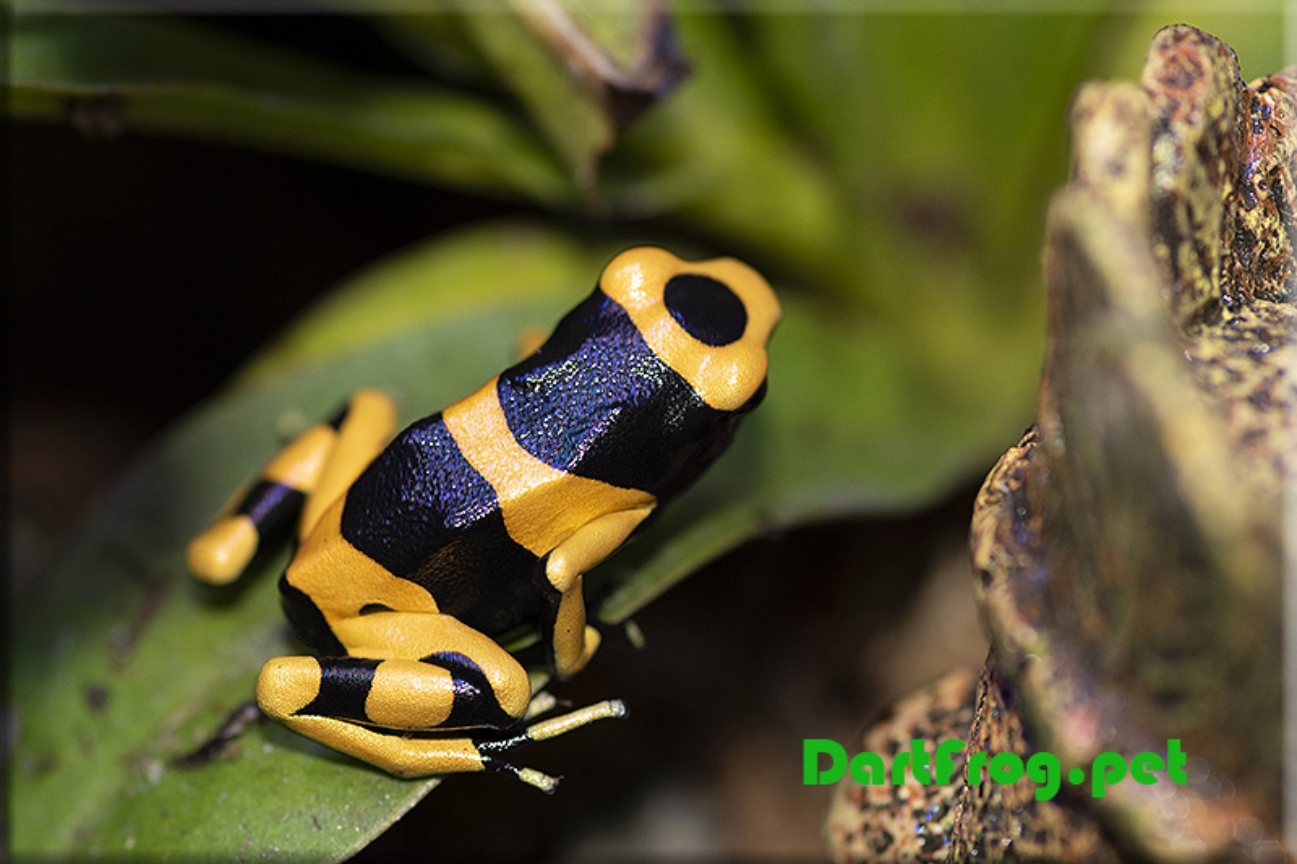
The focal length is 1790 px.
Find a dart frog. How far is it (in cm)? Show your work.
Location: (490, 516)
Opposite edges: (271, 715), (753, 273)
Apparent size = √((753 - 271)² + (715 - 273)²) = 654 px
Real size ≈ 3.2 cm
Depth = focal length · real size / apparent size = 1790 · 3.2 / 654 = 8.8 cm
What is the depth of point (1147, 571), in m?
0.06
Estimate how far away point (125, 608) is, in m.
0.10
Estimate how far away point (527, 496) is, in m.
0.09
